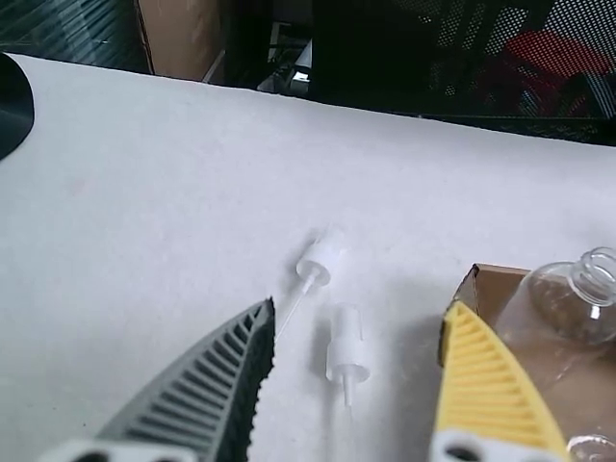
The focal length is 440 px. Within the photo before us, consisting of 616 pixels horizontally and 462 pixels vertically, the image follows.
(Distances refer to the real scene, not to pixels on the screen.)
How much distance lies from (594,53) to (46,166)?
0.629m

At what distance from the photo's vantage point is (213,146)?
33.4 centimetres

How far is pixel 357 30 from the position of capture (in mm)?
514

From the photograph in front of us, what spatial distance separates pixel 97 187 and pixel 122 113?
0.083 meters

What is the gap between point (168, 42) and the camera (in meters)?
0.751

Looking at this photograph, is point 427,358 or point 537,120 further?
point 537,120

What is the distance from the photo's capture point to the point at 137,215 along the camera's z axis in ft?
0.935

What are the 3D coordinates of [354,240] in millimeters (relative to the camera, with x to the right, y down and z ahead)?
(37, 8, 290)

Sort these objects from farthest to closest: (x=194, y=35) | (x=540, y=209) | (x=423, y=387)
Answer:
(x=194, y=35) > (x=540, y=209) > (x=423, y=387)

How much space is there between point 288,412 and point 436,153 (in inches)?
9.27

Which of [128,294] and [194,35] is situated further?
[194,35]

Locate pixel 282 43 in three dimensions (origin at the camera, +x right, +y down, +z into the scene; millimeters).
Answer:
(-43, -460, 1094)

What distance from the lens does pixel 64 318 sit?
0.775ft

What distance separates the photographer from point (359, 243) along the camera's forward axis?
0.944 feet

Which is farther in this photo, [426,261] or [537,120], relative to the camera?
[537,120]

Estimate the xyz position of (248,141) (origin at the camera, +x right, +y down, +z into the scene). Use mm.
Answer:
(-40, -68, 343)

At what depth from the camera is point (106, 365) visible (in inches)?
8.81

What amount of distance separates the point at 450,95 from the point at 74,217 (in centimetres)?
50.2

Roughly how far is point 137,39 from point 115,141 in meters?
0.495

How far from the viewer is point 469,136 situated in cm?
37.3

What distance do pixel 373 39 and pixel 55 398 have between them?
1.590 ft

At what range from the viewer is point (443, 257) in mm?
286

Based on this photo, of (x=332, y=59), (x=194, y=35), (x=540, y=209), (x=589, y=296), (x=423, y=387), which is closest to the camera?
(x=589, y=296)
